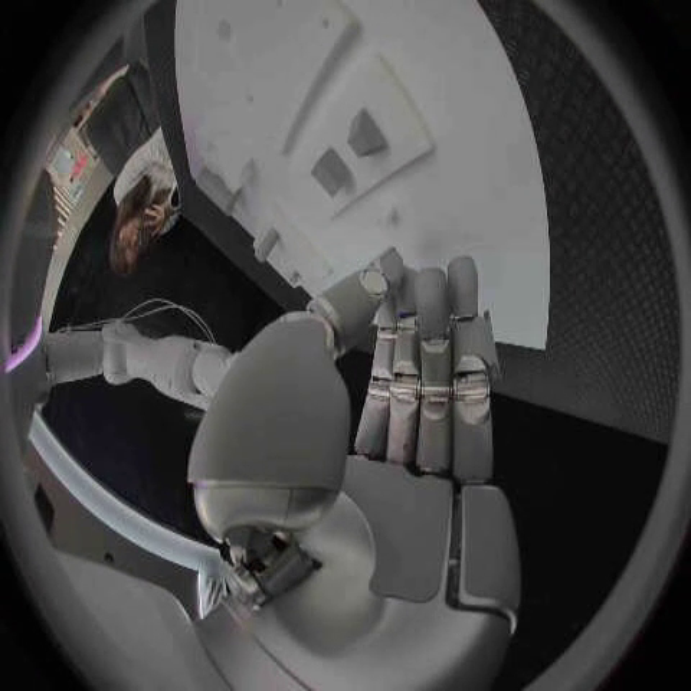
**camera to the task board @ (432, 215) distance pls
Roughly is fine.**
12 centimeters

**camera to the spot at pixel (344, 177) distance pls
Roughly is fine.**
12 centimeters

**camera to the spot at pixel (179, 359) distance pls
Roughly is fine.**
30 centimeters

